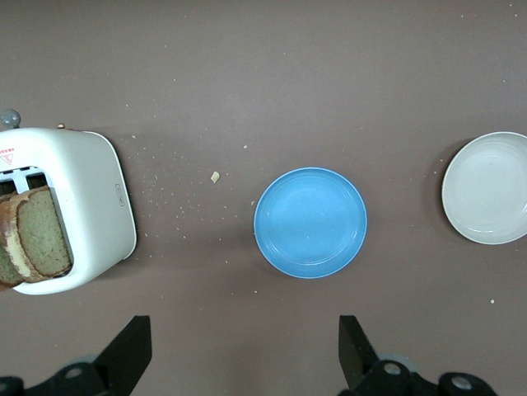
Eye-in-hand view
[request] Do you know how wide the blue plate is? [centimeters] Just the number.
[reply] 19.9
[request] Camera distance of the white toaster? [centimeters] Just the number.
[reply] 43.0
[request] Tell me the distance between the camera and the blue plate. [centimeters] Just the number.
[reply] 57.4
